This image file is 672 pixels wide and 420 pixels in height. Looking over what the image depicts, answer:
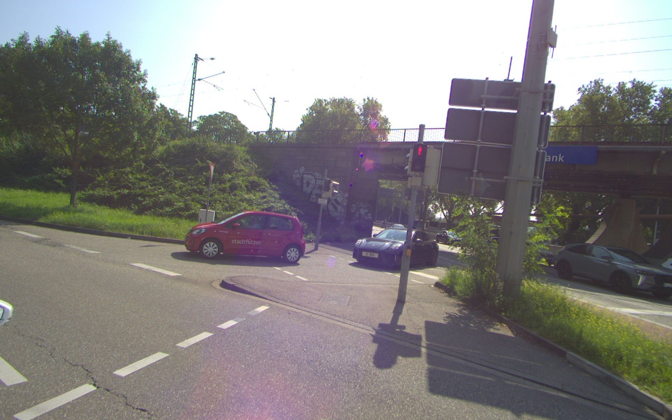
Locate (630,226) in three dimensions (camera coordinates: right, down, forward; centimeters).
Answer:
(1957, 43, 2310)

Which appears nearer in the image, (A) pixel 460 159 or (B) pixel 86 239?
(A) pixel 460 159

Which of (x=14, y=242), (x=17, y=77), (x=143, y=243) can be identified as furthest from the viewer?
(x=17, y=77)

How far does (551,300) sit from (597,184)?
63.4ft

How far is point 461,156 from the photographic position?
7935mm

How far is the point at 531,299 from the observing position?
653 cm

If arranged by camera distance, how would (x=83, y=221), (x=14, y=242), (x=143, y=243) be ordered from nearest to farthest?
1. (x=14, y=242)
2. (x=143, y=243)
3. (x=83, y=221)

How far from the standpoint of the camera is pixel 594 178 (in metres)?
19.7

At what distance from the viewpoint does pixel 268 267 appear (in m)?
9.64

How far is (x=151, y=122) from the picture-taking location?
58.8 feet

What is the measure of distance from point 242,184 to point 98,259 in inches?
556

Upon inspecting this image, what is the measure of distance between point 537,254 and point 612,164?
15225 mm

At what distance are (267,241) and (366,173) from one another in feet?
48.7

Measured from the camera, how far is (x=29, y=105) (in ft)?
47.8

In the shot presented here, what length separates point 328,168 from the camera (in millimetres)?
25248

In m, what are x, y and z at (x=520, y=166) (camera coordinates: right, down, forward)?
(3.78, -1.06, 7.13)

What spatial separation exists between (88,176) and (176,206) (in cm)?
1281

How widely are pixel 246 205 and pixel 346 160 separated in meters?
8.55

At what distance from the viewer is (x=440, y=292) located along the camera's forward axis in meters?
8.65

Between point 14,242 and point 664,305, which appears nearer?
point 14,242

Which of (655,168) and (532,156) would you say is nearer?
(532,156)

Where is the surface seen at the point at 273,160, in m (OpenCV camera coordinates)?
(-5.17, -4.57, 27.85)

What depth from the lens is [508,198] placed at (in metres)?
7.35
